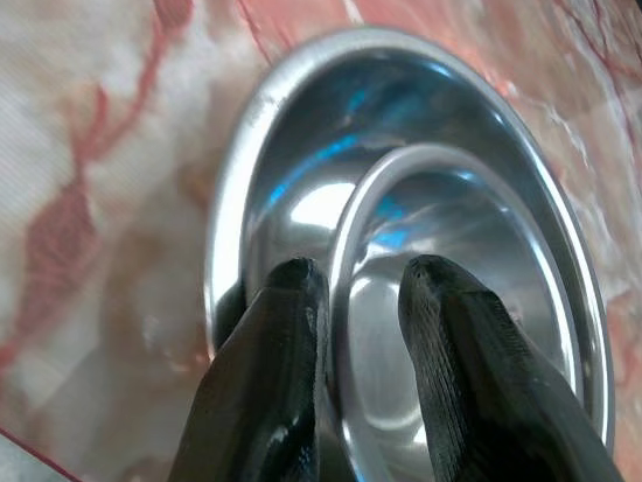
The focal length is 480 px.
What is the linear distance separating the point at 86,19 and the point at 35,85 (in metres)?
0.03

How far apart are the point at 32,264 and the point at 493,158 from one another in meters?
0.16

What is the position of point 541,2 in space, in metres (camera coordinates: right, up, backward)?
(0.186, 0.201, -0.393)

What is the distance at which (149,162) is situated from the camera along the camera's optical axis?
130mm

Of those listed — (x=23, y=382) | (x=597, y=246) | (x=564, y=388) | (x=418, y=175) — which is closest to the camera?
(x=564, y=388)

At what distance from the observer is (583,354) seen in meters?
0.18

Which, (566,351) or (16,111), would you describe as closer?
(16,111)

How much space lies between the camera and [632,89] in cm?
51.4

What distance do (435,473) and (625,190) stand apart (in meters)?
0.41

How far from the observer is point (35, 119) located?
0.380 feet

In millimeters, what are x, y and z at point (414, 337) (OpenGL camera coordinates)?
(18, -19, -91)

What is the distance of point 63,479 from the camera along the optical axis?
109 millimetres

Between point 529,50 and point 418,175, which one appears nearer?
point 418,175

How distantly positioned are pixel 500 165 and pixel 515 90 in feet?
0.48

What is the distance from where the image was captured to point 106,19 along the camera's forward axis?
13.5 centimetres

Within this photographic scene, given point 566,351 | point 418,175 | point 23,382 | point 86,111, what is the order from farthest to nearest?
point 566,351 > point 418,175 > point 86,111 > point 23,382

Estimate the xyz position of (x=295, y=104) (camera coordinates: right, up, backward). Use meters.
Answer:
(-0.007, 0.040, -0.137)

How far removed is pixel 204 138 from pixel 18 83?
0.05 m

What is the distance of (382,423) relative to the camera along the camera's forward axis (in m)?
0.14

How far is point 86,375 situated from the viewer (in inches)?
4.14

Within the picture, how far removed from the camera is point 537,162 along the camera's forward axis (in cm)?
18.4

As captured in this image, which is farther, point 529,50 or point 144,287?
point 529,50
